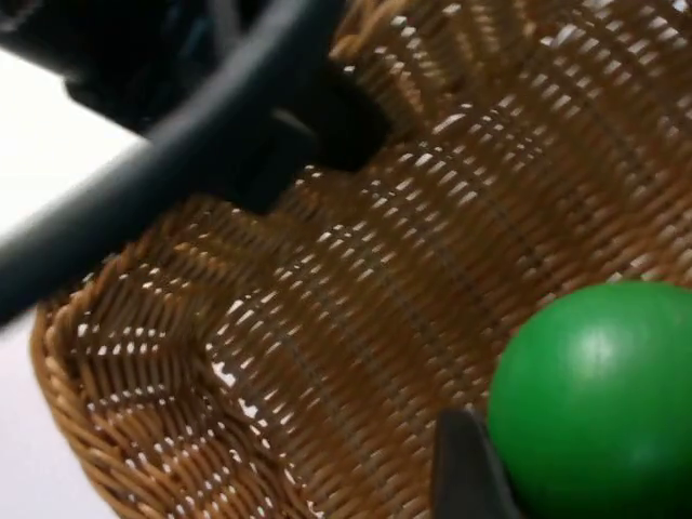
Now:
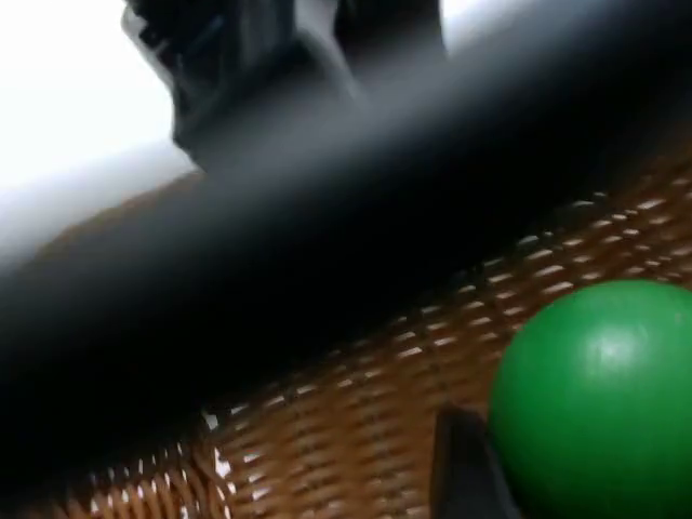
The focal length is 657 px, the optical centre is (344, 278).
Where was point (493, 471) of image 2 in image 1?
on the gripper
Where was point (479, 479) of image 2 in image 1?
on the gripper
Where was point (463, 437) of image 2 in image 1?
on the gripper
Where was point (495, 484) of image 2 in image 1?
on the gripper
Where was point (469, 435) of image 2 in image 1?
on the gripper
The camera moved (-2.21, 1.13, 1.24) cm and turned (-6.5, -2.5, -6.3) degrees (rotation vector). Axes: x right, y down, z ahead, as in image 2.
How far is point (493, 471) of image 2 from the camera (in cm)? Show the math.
Match in image 1: it moves with the camera, so can't triangulate
Estimated depth ≈ 9.6 cm
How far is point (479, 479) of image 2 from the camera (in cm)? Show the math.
Match in image 1: it moves with the camera, so can't triangulate
Estimated depth ≈ 9.2 cm
